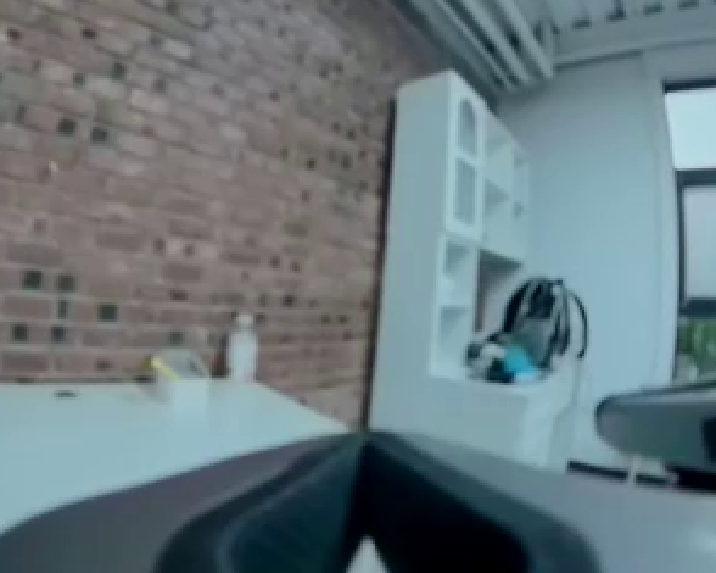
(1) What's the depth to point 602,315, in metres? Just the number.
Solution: 1.85
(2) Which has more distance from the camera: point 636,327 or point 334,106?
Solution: point 636,327
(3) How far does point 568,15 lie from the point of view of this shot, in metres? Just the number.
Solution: 1.83
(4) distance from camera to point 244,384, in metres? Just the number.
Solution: 0.94
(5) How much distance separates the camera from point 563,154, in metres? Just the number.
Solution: 2.02
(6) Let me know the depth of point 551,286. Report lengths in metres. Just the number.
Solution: 1.43
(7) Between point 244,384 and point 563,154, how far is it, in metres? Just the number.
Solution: 2.20
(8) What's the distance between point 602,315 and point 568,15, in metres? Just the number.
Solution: 1.92
